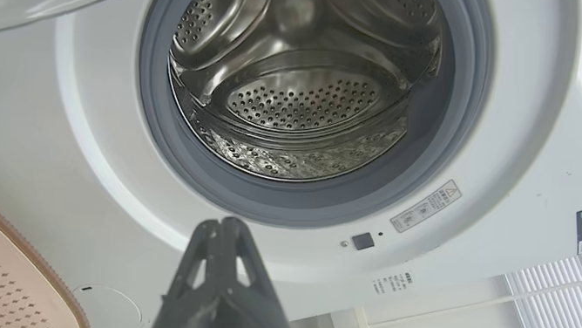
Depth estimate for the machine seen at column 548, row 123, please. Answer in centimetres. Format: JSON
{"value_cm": 45.5}
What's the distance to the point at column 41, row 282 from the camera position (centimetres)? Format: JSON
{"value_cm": 46.2}
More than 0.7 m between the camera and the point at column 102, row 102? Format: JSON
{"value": false}
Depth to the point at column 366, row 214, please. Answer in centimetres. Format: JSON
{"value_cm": 52.8}
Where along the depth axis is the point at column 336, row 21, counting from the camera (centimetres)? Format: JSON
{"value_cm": 79.5}
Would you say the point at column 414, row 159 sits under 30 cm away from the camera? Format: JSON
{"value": false}
